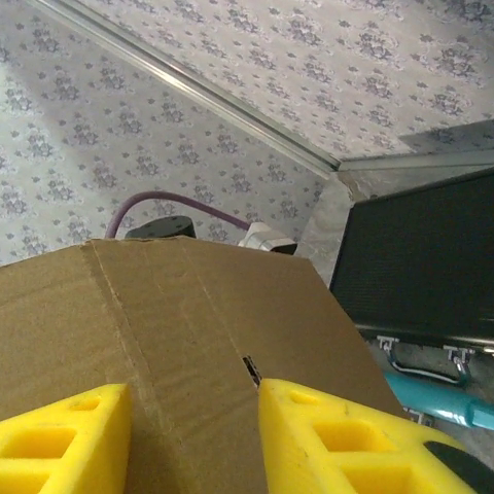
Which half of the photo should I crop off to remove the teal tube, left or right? right
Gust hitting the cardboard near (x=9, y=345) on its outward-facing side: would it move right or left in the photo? right
